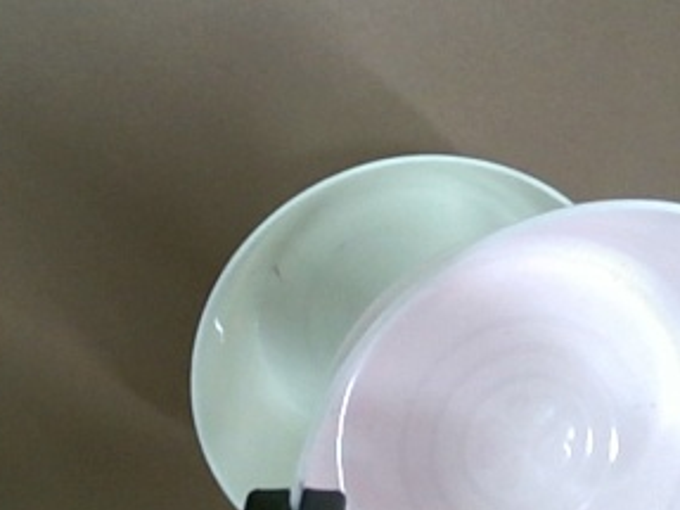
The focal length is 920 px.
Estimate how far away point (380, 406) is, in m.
0.193
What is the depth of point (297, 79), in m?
0.264
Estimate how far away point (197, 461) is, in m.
0.290
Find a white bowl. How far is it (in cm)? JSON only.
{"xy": [368, 228], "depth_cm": 26.8}
